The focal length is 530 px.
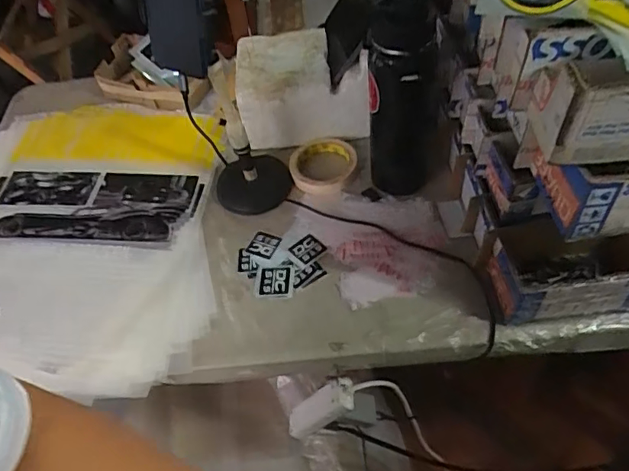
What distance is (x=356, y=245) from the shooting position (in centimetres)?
69.5

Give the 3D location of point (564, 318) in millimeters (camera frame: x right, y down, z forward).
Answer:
(280, 94, 592)

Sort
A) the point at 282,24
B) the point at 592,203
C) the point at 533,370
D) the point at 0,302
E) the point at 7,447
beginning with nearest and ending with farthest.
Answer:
the point at 7,447 < the point at 592,203 < the point at 0,302 < the point at 282,24 < the point at 533,370

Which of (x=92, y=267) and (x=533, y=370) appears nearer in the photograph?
(x=92, y=267)

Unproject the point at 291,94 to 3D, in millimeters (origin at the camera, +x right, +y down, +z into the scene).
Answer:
(-32, -199, 747)

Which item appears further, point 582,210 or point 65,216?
point 65,216

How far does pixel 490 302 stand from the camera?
2.007 ft

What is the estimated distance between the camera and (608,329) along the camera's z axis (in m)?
0.596

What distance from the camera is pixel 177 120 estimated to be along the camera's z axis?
35.13 inches

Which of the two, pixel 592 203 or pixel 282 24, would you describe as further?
pixel 282 24

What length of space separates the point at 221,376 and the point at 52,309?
0.240 meters

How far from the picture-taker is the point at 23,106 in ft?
3.457

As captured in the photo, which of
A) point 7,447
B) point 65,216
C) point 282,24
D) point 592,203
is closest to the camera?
point 7,447

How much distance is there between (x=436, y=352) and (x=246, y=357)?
0.721ft

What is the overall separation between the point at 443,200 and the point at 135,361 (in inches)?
17.48

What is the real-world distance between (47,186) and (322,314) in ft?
1.617

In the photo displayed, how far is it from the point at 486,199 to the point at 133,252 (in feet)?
1.524

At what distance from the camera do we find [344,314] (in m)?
0.631

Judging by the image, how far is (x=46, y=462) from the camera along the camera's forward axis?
0.299m

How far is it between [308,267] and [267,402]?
37.8 centimetres

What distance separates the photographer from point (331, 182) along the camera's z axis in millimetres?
760

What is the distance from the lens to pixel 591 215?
0.438 metres

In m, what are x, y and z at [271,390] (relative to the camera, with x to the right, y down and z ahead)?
(-0.078, 0.280, 0.953)
